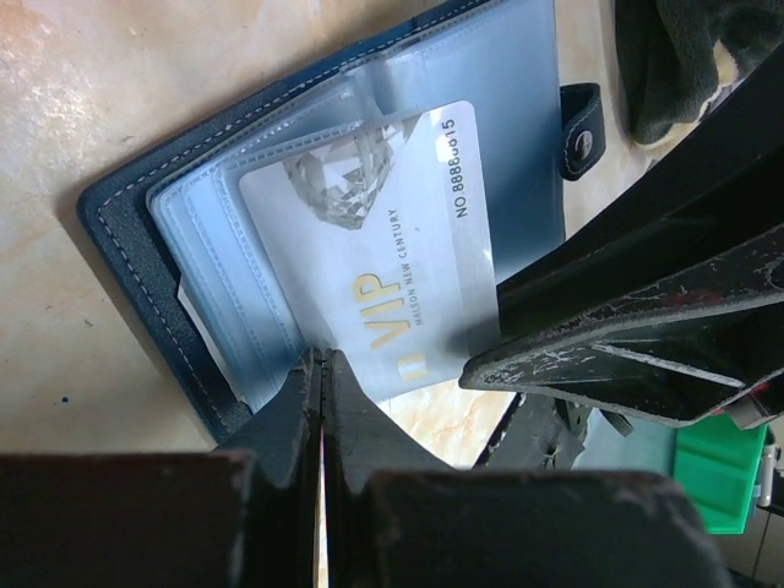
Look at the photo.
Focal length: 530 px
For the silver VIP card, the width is 54mm.
